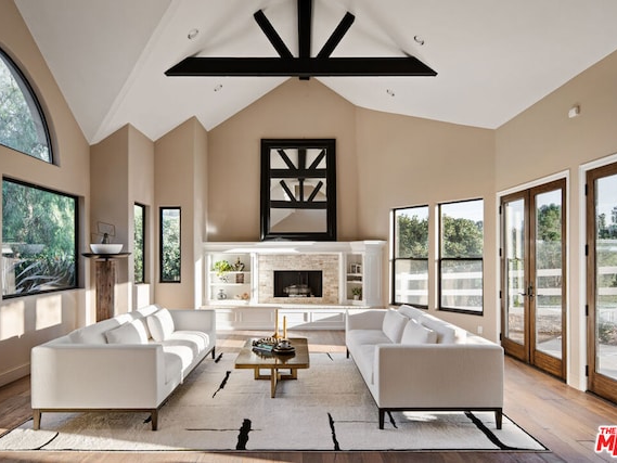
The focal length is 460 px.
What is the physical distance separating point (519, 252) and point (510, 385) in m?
1.84

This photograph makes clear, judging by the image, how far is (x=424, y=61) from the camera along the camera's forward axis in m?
5.67

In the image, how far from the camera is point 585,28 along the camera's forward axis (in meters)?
4.03

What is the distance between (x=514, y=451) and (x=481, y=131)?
4.63 meters

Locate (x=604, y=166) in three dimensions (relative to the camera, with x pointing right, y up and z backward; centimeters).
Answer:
(274, 60, -427)

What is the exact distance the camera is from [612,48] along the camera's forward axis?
161 inches

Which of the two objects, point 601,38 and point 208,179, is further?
point 208,179

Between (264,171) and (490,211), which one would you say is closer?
(490,211)

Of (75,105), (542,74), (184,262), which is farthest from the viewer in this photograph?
(184,262)

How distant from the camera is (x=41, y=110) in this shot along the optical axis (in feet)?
17.5

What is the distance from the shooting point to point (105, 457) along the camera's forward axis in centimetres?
304

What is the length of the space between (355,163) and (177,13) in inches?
178

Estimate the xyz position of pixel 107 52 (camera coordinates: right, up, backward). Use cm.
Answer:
(-224, 200, -506)

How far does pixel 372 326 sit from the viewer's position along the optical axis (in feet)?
18.6

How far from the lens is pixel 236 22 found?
558 centimetres

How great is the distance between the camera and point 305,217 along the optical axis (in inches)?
337

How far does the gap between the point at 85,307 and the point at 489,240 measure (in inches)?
223

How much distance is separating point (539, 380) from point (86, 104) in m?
6.24

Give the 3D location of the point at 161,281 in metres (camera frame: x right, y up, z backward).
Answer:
(-2.49, -0.84, -7.66)

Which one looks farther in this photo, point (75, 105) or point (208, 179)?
point (208, 179)

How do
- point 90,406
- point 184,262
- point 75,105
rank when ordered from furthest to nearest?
point 184,262 → point 75,105 → point 90,406

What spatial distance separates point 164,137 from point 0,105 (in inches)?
122

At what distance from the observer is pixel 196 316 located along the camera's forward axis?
5535 mm
